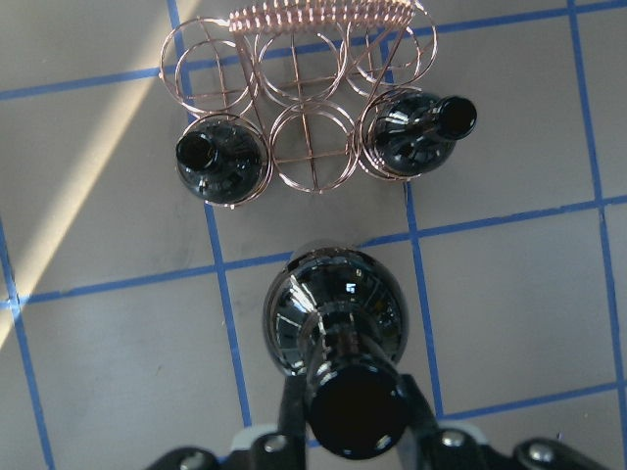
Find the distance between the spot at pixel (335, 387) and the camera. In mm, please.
129
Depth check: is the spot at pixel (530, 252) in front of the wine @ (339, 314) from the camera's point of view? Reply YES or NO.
NO
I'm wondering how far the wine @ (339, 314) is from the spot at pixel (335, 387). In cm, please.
5.3
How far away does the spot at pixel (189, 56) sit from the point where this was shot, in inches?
20.6
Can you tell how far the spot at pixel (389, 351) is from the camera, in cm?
21.0
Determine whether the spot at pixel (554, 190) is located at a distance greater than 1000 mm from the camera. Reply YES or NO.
NO
